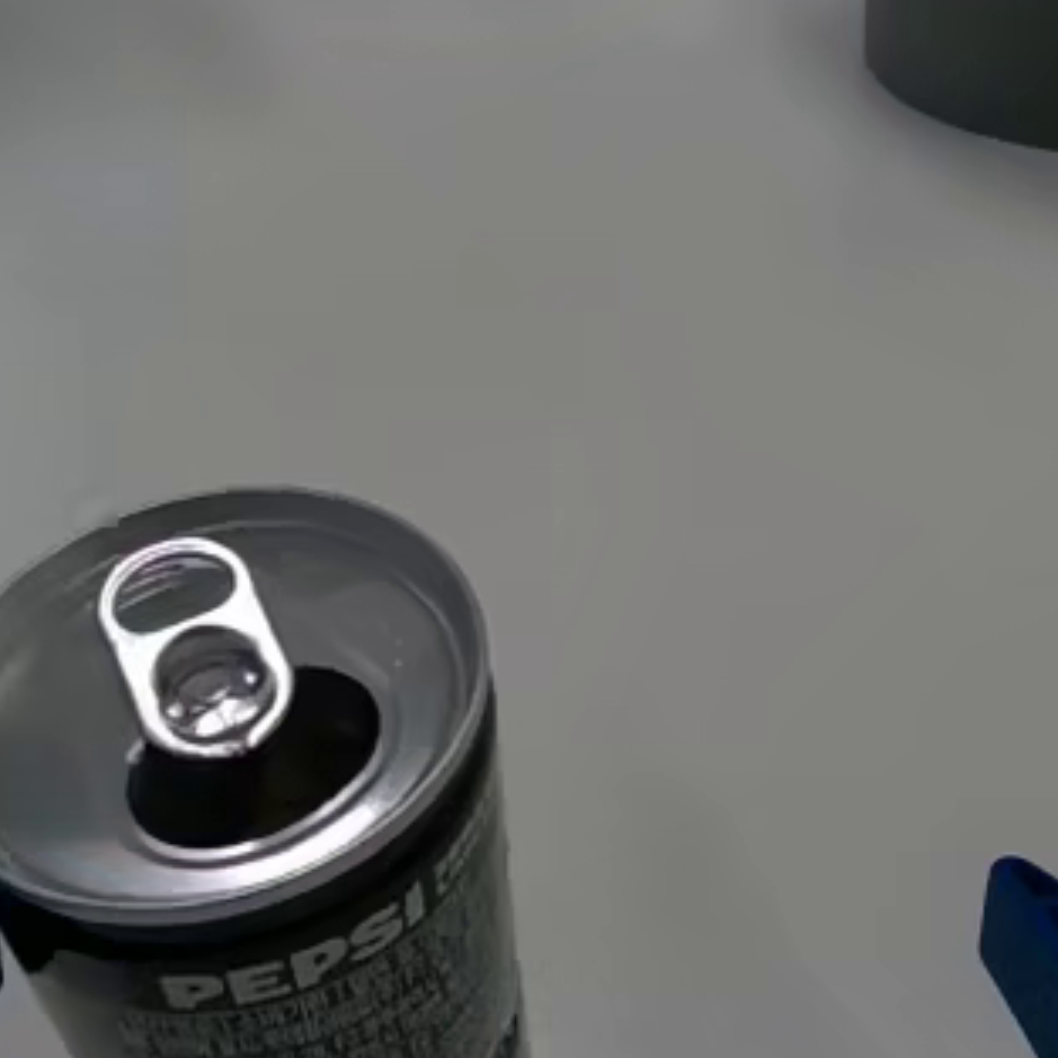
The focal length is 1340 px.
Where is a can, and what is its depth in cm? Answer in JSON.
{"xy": [251, 823], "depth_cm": 11.3}
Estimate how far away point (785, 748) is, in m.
0.238
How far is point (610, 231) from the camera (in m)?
0.382
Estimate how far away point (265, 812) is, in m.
0.114
